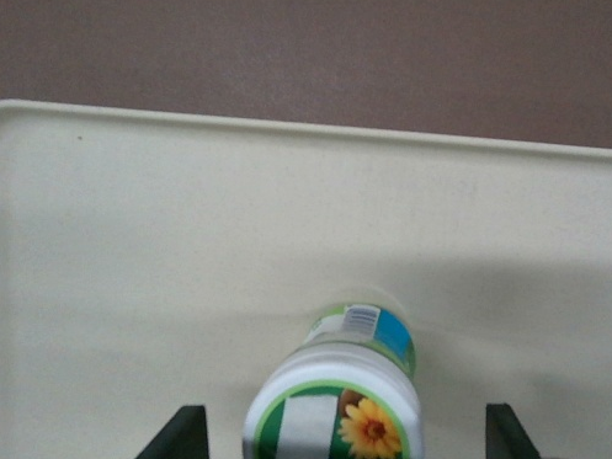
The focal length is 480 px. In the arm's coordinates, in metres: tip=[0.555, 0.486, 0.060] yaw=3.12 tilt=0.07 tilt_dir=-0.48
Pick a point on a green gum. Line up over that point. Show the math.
Green gum: at (335, 441)
Going straight down, the gripper lands at: (349, 408)
Gap right in the picture ≈ -0.003 m
Gap up in the picture ≈ -0.004 m
Picture right, in the arm's axes = (cos(yaw), sin(yaw)) = (cos(3.12), sin(3.12)) = (-1.000, 0.022)
Picture up, in the arm's axes = (-sin(yaw), cos(yaw)) = (-0.022, -1.000)
Move = gap right × picture right + gap up × picture up = -0.003 × (-1.000, 0.022) + (-0.004) × (-0.022, -1.000) = (0.003, 0.004) m
New position = tip + move = (0.555, 0.486) + (0.003, 0.004) = (0.558, 0.490) m
Distance to move = √(0.003² + 0.004²) = 0.005 m
Already lined up (within 0.02 m)? 0.005 < 0.02, so yes
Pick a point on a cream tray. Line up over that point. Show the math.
Cream tray: at (127, 233)
Going straight down, the gripper lands at: (349, 408)
Gap right in the picture ≈ -0.115 m
Gap up in the picture ≈ 0.055 m
Picture right, in the arm's axes = (cos(yaw), sin(yaw)) = (cos(3.12), sin(3.12)) = (-1.000, 0.022)
Picture up, in the arm's axes = (-sin(yaw), cos(yaw)) = (-0.022, -1.000)
Move = gap right × picture right + gap up × picture up = -0.115 × (-1.000, 0.022) + 0.055 × (-0.022, -1.000) = (0.114, -0.058) m
New position = tip + move = (0.555, 0.486) + (0.114, -0.058) = (0.669, 0.428) m
Distance to move = √(0.114² + (-0.058)²) = 0.128 m
Already lined up (within 0.02 m)? 0.128 ≥ 0.02, so no
